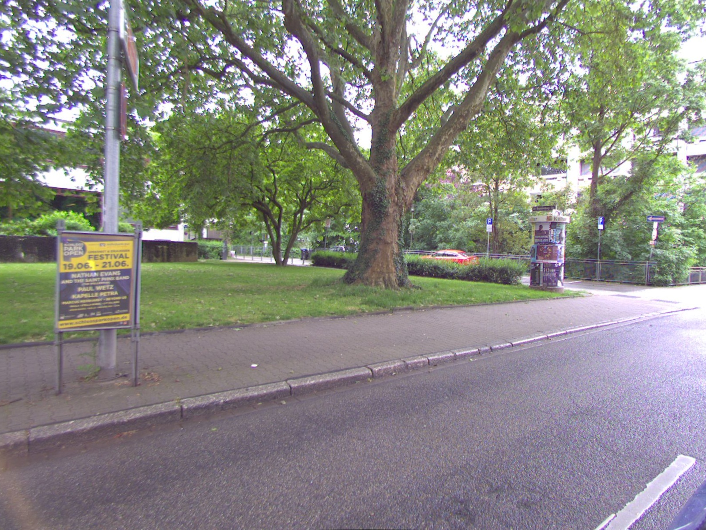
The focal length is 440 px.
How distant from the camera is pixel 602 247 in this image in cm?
2524

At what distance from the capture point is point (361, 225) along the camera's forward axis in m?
12.6

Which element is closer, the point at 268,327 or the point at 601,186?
the point at 268,327

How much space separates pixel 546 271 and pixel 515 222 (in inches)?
827

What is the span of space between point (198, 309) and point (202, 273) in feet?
28.3

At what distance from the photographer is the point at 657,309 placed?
41.4 ft

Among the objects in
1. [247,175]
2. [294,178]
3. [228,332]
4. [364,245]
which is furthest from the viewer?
[294,178]

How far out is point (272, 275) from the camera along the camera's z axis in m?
17.7

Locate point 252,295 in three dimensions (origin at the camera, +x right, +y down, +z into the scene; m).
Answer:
(-2.39, 0.70, 10.54)

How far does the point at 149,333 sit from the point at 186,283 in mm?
6765

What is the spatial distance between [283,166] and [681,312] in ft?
67.8

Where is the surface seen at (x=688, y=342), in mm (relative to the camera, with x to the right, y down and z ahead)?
(6229, 1373, 7906)

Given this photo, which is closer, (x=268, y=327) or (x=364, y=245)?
(x=268, y=327)

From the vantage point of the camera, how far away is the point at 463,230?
3059cm

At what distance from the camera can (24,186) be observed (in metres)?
11.6

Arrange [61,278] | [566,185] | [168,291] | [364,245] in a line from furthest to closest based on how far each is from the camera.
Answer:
[566,185] → [364,245] → [168,291] → [61,278]

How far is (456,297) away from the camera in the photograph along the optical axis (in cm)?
1170

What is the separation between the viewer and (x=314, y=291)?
11227 mm

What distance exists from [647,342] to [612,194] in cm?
1999

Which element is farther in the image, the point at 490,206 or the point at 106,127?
the point at 490,206

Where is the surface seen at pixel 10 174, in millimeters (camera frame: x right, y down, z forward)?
(-9766, -2498, 12897)

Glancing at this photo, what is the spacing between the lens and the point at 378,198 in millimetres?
11982

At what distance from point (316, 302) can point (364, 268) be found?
2747mm
